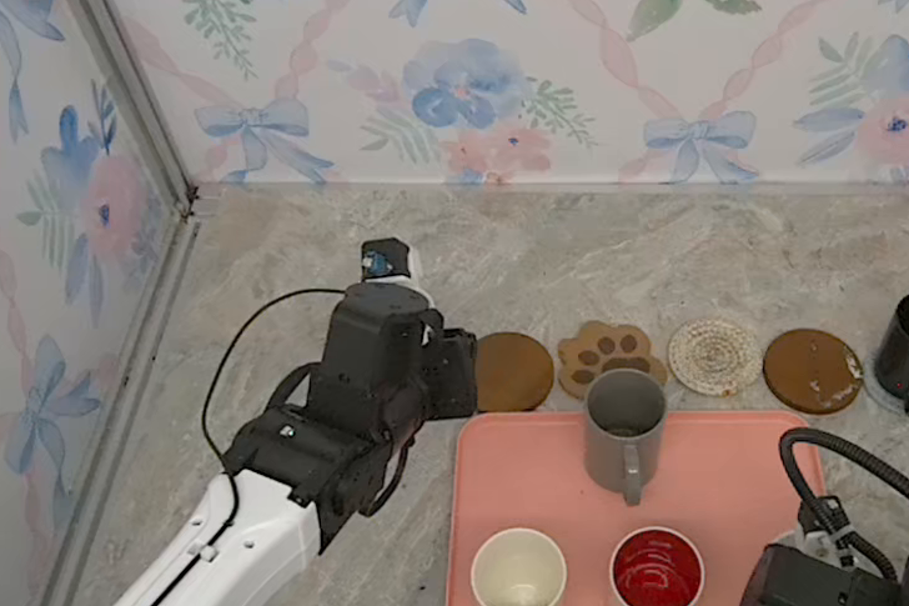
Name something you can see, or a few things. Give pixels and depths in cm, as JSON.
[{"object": "grey mug", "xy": [626, 409], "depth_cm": 90.9}, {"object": "cork paw print coaster", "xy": [598, 347], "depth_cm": 106.4}]
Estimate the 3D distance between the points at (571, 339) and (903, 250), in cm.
43.6
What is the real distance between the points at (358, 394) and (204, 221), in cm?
71.8
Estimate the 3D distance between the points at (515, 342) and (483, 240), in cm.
16.2
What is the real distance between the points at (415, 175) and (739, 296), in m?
0.460
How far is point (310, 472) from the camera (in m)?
0.551
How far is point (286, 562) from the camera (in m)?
0.531
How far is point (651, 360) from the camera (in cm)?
106.1
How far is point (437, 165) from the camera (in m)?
1.238
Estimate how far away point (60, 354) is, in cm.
99.3
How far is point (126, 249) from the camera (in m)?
1.154
